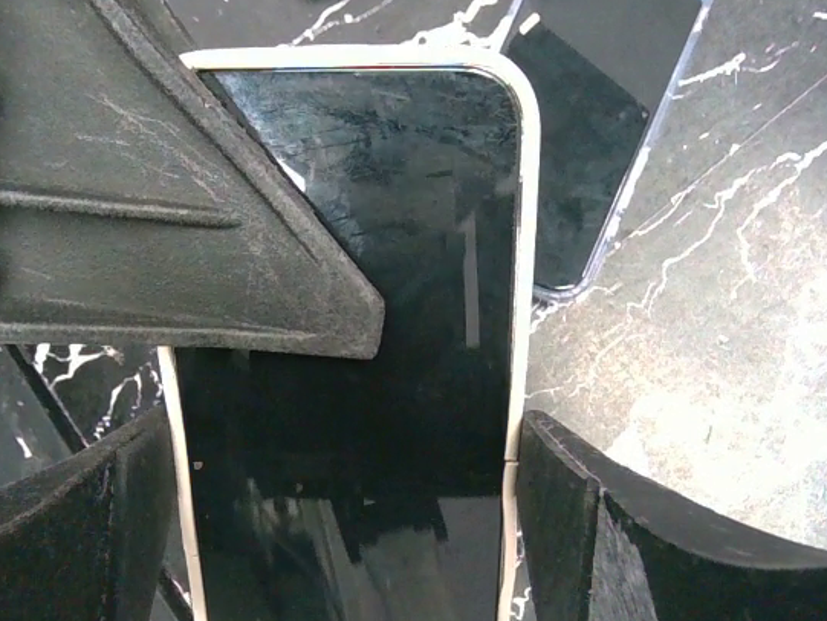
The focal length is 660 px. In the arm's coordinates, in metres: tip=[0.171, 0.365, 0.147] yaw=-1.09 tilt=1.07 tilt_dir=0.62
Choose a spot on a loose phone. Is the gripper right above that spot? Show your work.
Loose phone: at (599, 141)
Going straight down, the gripper lands at: (348, 426)
Error right in the picture ≈ 0.070 m
Error up in the picture ≈ 0.118 m
Picture right, in the arm's axes = (cos(yaw), sin(yaw)) = (cos(-1.09), sin(-1.09)) = (0.462, -0.887)
Picture up, in the arm's axes = (-sin(yaw), cos(yaw)) = (0.887, 0.462)
Move = error right * picture right + error up * picture up = 0.070 * (0.462, -0.887) + 0.118 * (0.887, 0.462) = (0.137, -0.008) m
Target = tip + move = (0.171, 0.365) + (0.137, -0.008) = (0.308, 0.357) m
Length of the move = sqrt(0.137^2 + (-0.008)^2) = 0.137 m
Lined up (within 0.02 m)? 0.137 >= 0.02, so no
